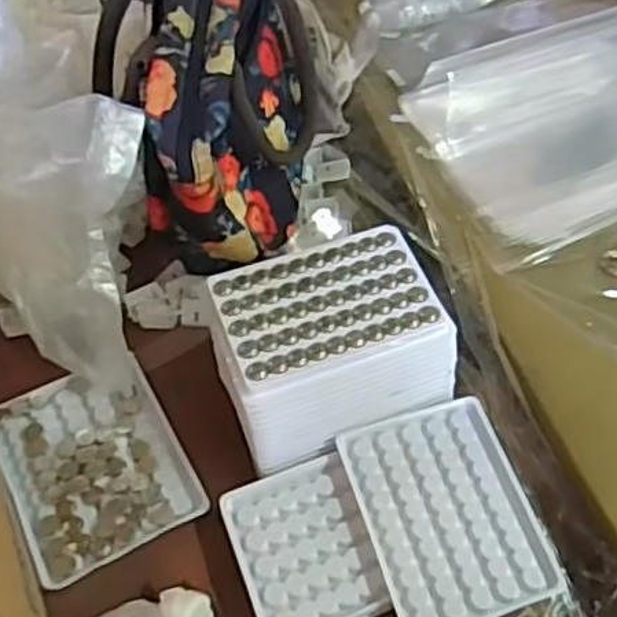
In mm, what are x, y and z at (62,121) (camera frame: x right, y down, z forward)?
(-129, -102, 463)

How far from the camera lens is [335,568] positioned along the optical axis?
462 millimetres

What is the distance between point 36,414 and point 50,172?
16.2 cm

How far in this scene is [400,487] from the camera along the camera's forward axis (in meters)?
0.479

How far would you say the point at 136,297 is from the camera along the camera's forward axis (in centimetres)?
58.7

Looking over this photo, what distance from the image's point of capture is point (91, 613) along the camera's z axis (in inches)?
18.47

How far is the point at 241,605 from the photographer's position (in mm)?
458

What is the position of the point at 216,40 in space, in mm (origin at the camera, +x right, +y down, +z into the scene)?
(-53, -160, 493)

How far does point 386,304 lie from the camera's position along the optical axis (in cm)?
48.5

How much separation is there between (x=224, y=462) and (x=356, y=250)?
15.0 cm

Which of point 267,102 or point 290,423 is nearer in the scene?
point 290,423

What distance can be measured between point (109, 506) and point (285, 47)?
1.127 feet

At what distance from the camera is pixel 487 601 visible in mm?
439

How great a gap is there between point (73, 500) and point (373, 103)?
1.208ft

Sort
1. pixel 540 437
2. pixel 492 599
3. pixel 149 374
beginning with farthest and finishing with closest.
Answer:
pixel 149 374, pixel 540 437, pixel 492 599

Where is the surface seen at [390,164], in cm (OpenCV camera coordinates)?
(6.5, -11.2, 62.8)

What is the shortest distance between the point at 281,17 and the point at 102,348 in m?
0.275

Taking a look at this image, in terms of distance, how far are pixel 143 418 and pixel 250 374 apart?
0.106m

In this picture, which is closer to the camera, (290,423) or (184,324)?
(290,423)

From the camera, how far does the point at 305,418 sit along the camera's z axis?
47.6cm

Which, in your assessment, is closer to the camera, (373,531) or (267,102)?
(373,531)

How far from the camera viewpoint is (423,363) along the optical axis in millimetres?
493

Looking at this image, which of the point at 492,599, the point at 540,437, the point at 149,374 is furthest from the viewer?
the point at 149,374
